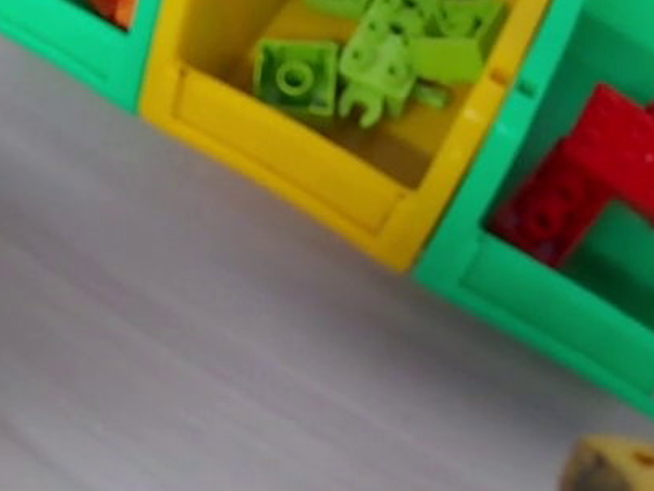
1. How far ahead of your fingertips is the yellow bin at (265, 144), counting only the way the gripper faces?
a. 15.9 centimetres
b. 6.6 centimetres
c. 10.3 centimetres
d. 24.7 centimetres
a
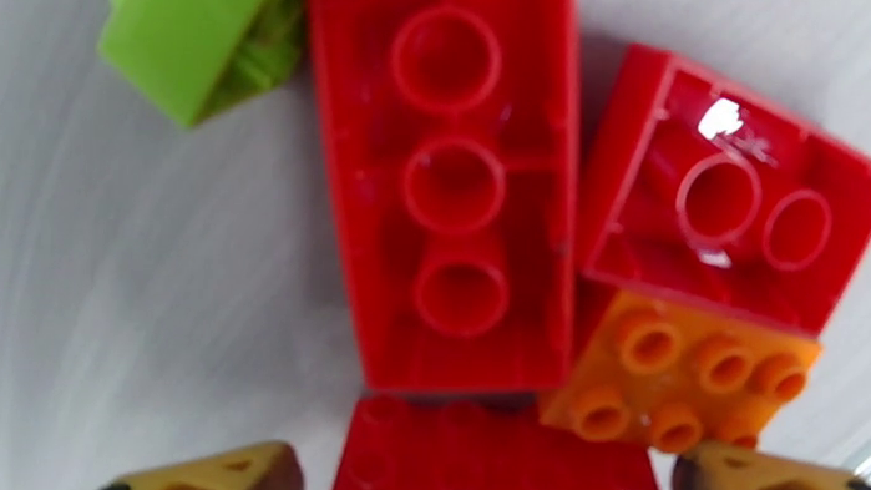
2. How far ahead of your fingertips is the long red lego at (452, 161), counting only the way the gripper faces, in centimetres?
0.9 centimetres
